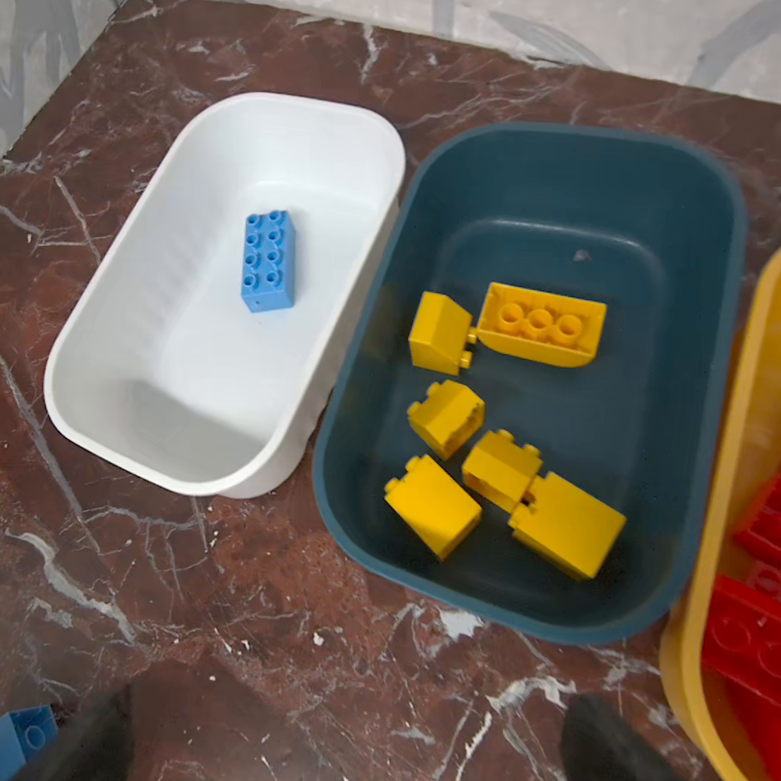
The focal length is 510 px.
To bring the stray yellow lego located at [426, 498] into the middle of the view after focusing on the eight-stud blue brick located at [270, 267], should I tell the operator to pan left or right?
right
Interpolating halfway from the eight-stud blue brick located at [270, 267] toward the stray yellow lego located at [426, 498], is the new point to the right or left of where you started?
right
